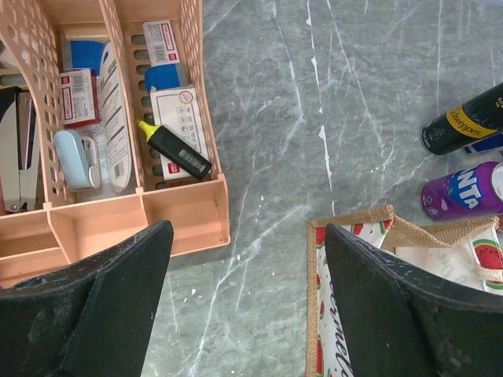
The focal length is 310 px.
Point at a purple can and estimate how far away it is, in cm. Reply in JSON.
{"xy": [470, 192], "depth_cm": 37.3}
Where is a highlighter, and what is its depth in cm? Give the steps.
Pixel: (161, 139)
Opposite edges: (135, 121), (207, 172)
Size in the image = √((207 − 135)² + (172 − 121)²) = 88 px
Physical size ≈ 9.9 cm
Depth = focal length × physical size ÷ size in the image = 310 × 9.9 ÷ 88 = 34.9 cm
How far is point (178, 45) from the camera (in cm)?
42.4
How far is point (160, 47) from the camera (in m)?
0.407
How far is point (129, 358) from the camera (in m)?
0.099
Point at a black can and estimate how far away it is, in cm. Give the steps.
Pixel: (474, 121)
Opposite edges: (459, 106), (478, 141)
Size in the image = √((478 − 459)² + (141 − 106)²) = 40 px
Physical size ≈ 5.3 cm
Depth = focal length × physical size ÷ size in the image = 310 × 5.3 ÷ 40 = 41.1 cm
